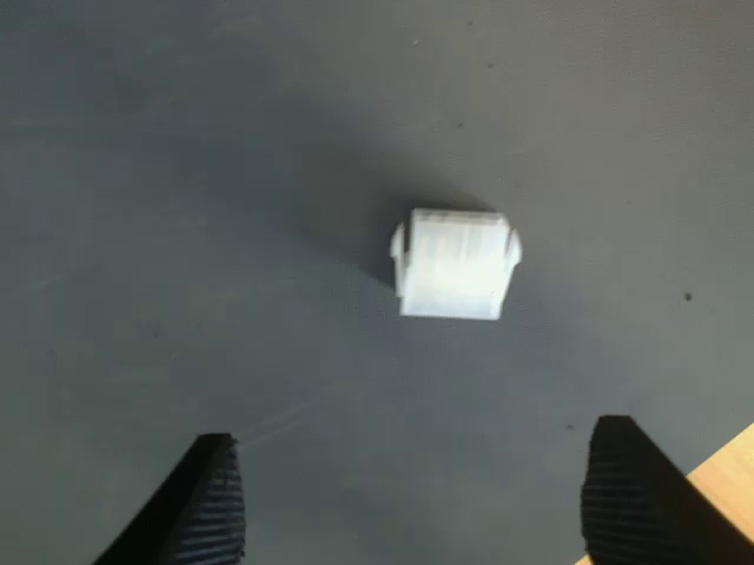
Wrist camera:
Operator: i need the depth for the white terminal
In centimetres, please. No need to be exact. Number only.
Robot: 17
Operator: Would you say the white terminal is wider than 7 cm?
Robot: Nope
